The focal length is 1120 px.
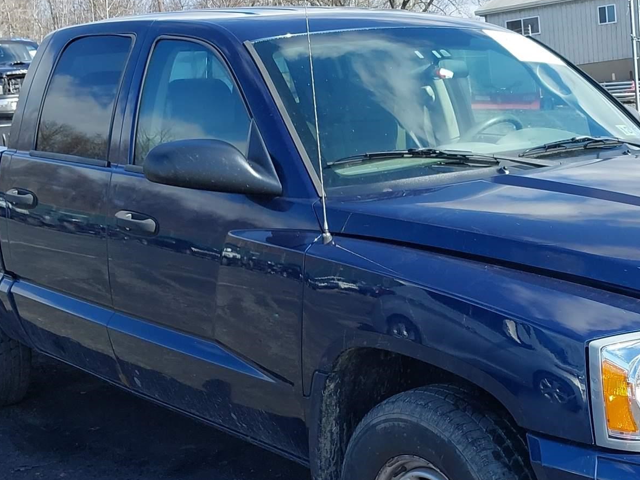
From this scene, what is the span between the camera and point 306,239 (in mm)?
3514

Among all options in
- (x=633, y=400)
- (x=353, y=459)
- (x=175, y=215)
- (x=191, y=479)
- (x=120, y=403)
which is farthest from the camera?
(x=120, y=403)

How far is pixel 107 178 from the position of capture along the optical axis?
179 inches

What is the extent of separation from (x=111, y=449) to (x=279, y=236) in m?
2.29

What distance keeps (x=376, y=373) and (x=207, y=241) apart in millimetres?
823

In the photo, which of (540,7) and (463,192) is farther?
(540,7)

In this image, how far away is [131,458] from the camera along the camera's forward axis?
210 inches

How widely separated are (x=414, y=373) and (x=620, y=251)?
33.9 inches

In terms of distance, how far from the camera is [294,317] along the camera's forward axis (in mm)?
3538

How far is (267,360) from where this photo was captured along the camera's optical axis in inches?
146

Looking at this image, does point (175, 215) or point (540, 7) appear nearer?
point (175, 215)

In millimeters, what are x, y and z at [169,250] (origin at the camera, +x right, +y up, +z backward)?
(-533, -42, -4130)

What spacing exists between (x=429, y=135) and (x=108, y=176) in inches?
53.6

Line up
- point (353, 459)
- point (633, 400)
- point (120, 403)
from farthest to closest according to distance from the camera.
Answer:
point (120, 403), point (353, 459), point (633, 400)

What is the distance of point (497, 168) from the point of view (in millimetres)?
3760

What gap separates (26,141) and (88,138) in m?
0.63

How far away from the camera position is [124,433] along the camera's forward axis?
5.70m

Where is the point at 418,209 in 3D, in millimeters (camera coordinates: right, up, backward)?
(293, 91, -3336)

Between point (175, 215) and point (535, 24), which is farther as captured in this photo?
point (535, 24)

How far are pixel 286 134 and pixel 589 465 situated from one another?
1.63 metres

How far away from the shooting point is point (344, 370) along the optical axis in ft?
11.3

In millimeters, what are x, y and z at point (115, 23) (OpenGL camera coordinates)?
(-834, 893, -4858)

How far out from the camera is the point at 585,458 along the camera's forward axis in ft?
8.65
